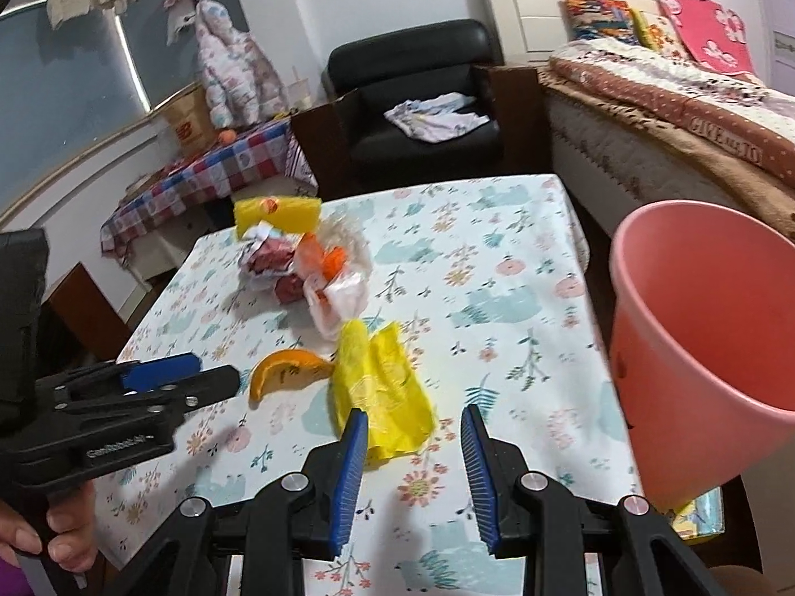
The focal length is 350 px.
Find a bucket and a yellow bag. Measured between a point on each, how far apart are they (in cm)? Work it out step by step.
Bucket: pixel (708, 399), depth ≈ 12.4 cm
Yellow bag: pixel (372, 377), depth ≈ 19.6 cm
Difference across the image ≈ 17.1 cm
Depth difference = 19.6 − 12.4 = 7.2 cm
Total distance = √(difference across the image² + depth difference²) = √(17.1² + 7.2²) = 18.6 cm
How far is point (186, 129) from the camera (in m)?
1.243
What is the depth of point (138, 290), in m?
1.591
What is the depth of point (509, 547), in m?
0.065
